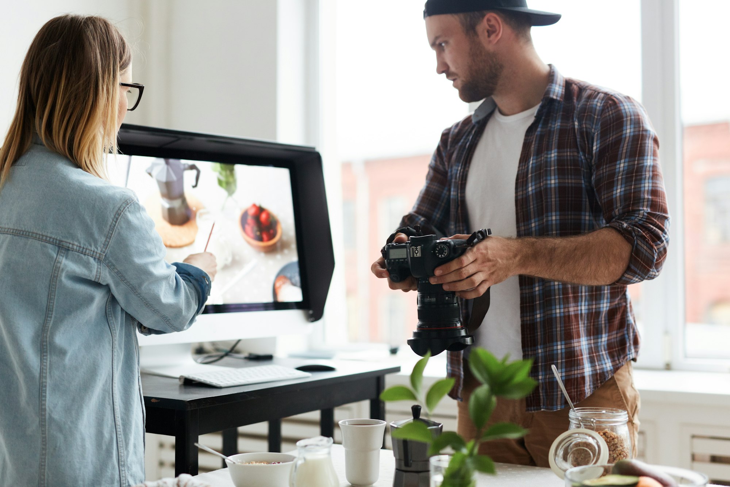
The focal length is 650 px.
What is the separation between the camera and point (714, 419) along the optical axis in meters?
1.77

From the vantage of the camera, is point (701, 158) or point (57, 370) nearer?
point (57, 370)

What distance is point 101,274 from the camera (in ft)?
3.28

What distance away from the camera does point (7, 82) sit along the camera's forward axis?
7.00 ft

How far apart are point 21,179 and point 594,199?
1089 mm

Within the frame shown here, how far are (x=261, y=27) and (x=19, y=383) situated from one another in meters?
1.87

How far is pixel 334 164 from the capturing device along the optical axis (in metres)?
2.75

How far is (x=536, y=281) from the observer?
1.37m

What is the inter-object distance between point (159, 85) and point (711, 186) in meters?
2.13

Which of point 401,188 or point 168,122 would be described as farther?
point 401,188

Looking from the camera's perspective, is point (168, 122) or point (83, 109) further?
point (168, 122)

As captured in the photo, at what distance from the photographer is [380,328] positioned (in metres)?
4.71

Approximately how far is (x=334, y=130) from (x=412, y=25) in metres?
0.52

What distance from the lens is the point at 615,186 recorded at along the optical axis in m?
1.28

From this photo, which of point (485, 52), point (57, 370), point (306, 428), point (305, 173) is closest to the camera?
point (57, 370)

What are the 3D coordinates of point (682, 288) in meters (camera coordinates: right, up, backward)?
(1.03, -0.14, -2.12)

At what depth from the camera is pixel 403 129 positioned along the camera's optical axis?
2.65 meters

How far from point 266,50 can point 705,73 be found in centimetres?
156

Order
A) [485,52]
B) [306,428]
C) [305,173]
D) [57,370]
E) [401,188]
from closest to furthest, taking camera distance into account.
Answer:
[57,370] → [485,52] → [305,173] → [306,428] → [401,188]

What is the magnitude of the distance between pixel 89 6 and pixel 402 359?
1.76m

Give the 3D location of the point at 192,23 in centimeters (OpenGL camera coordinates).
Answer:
(-71, 90, -268)

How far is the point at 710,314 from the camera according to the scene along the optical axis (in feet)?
7.16

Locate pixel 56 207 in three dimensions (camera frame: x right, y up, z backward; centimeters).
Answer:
(-46, 5, -98)
